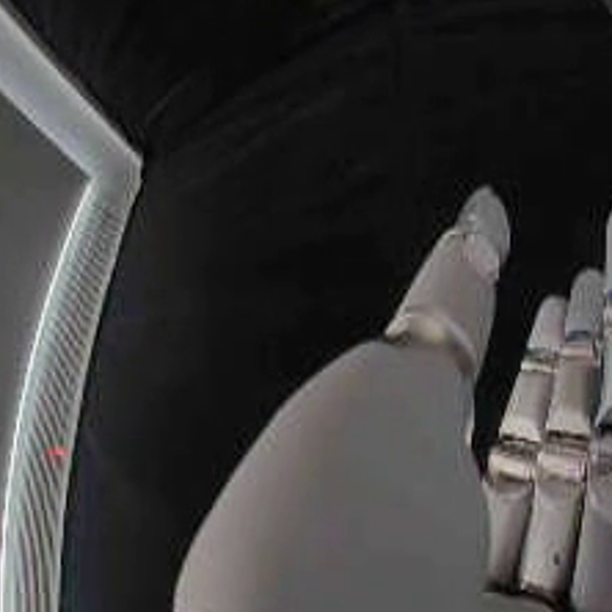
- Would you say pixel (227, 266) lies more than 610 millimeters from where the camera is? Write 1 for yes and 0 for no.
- 1
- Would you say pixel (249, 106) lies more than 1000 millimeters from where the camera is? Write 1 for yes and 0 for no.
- 1
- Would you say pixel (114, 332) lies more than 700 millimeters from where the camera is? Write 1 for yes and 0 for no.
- 1
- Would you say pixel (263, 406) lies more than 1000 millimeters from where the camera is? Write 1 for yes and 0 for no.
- 0
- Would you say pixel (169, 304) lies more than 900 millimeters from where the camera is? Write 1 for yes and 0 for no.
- 1
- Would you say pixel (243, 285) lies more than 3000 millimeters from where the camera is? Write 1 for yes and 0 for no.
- 0
